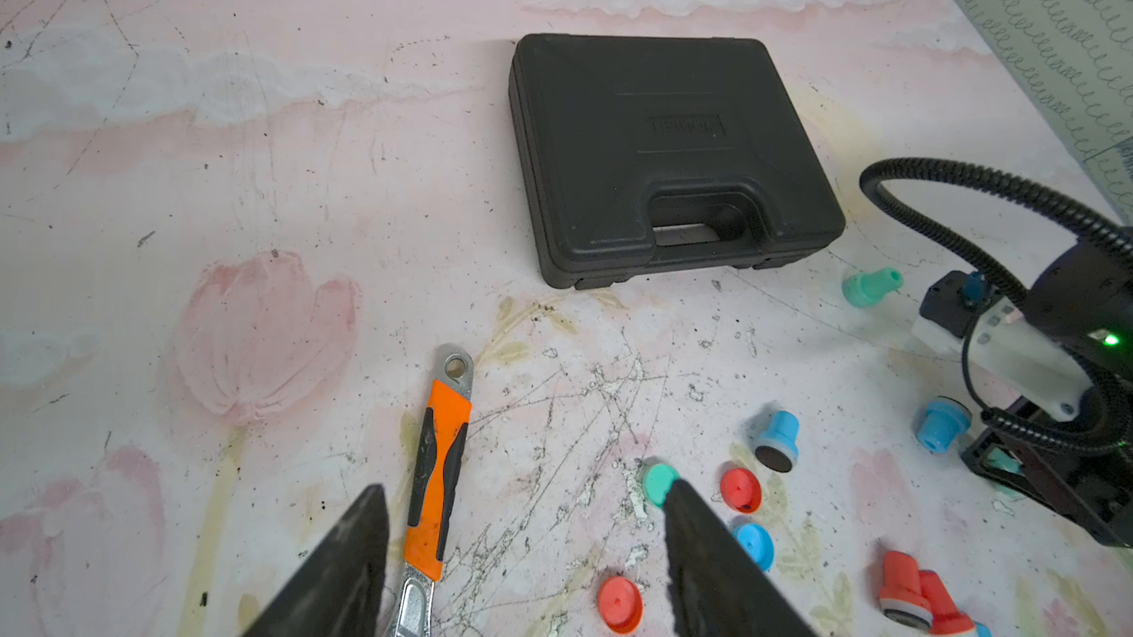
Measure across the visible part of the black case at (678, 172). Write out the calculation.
Actual size ≈ 18.4 cm
Opposite edges: (663, 38), (689, 268)
Apparent size = √((689 − 663)² + (268 − 38)²) = 231 px
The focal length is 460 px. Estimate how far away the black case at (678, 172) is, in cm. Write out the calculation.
Distance from the camera = focal length × actual size / apparent size = 460 × 18.4 / 231 = 36.6 cm
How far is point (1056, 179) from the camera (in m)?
0.507
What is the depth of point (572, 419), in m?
0.313
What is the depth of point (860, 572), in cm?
30.8
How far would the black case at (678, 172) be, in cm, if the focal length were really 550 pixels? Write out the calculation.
Distance from the camera = focal length × actual size / apparent size = 550 × 18.4 / 231 = 43.8 cm
